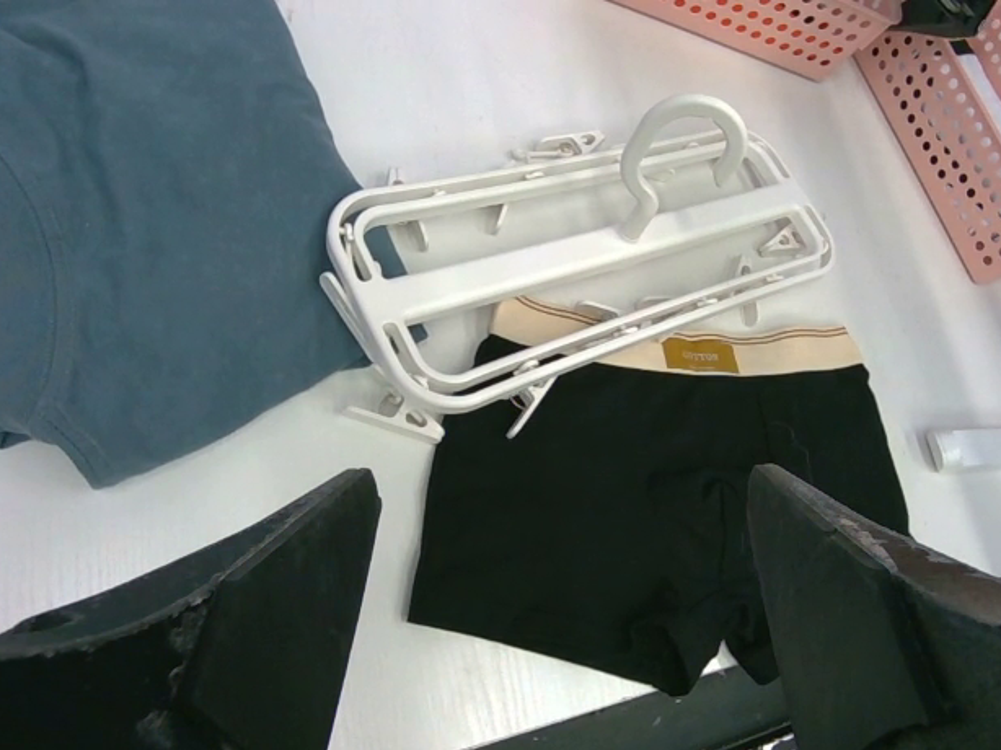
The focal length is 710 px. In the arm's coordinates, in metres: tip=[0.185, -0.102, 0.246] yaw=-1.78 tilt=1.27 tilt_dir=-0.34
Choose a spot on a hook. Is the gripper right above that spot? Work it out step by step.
Hook: pixel (633, 227)
Going straight down, the gripper lands at: (388, 586)
Gap right in the image ~ 0.126 m
Gap up in the image ~ 0.215 m
Image right, in the arm's axes = (cos(yaw), sin(yaw)) = (cos(-1.78), sin(-1.78)) = (-0.208, -0.978)
Image up, in the arm's axes = (-sin(yaw), cos(yaw)) = (0.978, -0.208)
Move = gap right * image right + gap up * image up = 0.126 * (-0.208, -0.978) + 0.215 * (0.978, -0.208) = (0.184, -0.168) m
New position = tip + move = (0.185, -0.102) + (0.184, -0.168) = (0.369, -0.270) m
Length of the move = sqrt(0.184**2 + (-0.168)**2) = 0.249 m
Lined up (within 0.02 m)? 0.249 >= 0.02, so no
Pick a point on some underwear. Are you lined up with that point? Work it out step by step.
Underwear: pixel (590, 569)
Going straight down, the gripper lands at: (388, 586)
Gap right in the image ~ 0.111 m
Gap up in the image ~ 0.011 m
Image right, in the arm's axes = (cos(yaw), sin(yaw)) = (cos(-1.78), sin(-1.78)) = (-0.208, -0.978)
Image up, in the arm's axes = (-sin(yaw), cos(yaw)) = (0.978, -0.208)
Move = gap right * image right + gap up * image up = 0.111 * (-0.208, -0.978) + 0.011 * (0.978, -0.208) = (-0.012, -0.111) m
New position = tip + move = (0.185, -0.102) + (-0.012, -0.111) = (0.173, -0.213) m
Length of the move = sqrt((-0.012)**2 + (-0.111)**2) = 0.112 m
Lined up (within 0.02 m)? 0.112 >= 0.02, so no
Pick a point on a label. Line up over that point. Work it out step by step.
Label: pixel (690, 354)
Going straight down, the gripper lands at: (388, 586)
Gap right in the image ~ 0.188 m
Gap up in the image ~ 0.156 m
Image right, in the arm's axes = (cos(yaw), sin(yaw)) = (cos(-1.78), sin(-1.78)) = (-0.208, -0.978)
Image up, in the arm's axes = (-sin(yaw), cos(yaw)) = (0.978, -0.208)
Move = gap right * image right + gap up * image up = 0.188 * (-0.208, -0.978) + 0.156 * (0.978, -0.208) = (0.113, -0.216) m
New position = tip + move = (0.185, -0.102) + (0.113, -0.216) = (0.298, -0.318) m
Length of the move = sqrt(0.113**2 + (-0.216)**2) = 0.244 m
Lined up already (within 0.02 m)? 0.244 >= 0.02, so no
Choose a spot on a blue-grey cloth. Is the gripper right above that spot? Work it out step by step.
Blue-grey cloth: pixel (110, 172)
Going straight down, the gripper lands at: (388, 586)
Gap right in the image ~ -0.153 m
Gap up in the image ~ 0.184 m
Image right, in the arm's axes = (cos(yaw), sin(yaw)) = (cos(-1.78), sin(-1.78)) = (-0.208, -0.978)
Image up, in the arm's axes = (-sin(yaw), cos(yaw)) = (0.978, -0.208)
Move = gap right * image right + gap up * image up = -0.153 * (-0.208, -0.978) + 0.184 * (0.978, -0.208) = (0.212, 0.111) m
New position = tip + move = (0.185, -0.102) + (0.212, 0.111) = (0.397, 0.009) m
Length of the move = sqrt(0.212**2 + 0.111**2) = 0.239 m
Lined up (within 0.02 m)? 0.239 >= 0.02, so no
